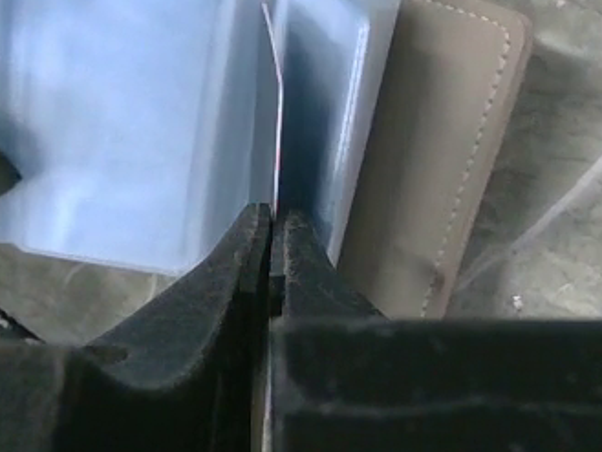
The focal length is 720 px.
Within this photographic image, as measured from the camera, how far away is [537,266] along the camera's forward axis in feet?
0.560

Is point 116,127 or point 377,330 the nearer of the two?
point 377,330

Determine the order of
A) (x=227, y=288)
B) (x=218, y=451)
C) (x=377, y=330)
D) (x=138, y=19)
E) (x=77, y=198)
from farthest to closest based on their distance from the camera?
(x=77, y=198), (x=138, y=19), (x=227, y=288), (x=218, y=451), (x=377, y=330)

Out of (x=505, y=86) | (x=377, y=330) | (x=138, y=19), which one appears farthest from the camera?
(x=138, y=19)

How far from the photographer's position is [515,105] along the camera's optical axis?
16.1 cm

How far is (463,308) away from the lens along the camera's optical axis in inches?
7.26

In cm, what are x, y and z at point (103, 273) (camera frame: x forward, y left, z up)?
(25.8, 7.0, -1.6)

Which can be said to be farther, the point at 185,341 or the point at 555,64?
the point at 555,64

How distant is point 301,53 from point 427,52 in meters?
0.028

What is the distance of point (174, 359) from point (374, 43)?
85 millimetres

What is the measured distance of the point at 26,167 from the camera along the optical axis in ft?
0.658

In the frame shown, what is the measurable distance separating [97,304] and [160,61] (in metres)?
0.113

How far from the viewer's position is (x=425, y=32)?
0.154 metres

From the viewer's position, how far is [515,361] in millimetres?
34

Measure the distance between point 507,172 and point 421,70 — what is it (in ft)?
0.107

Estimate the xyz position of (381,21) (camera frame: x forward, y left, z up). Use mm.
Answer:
(139, -16, 41)

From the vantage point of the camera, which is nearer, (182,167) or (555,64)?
(555,64)

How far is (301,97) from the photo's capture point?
0.160 m

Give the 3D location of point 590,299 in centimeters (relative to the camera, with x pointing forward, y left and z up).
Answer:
(16.6, -6.6, -1.6)

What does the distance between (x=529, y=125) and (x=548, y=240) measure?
2.7 cm

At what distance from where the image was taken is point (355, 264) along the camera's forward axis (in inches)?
7.12

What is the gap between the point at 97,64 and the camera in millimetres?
186

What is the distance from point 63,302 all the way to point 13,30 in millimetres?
123
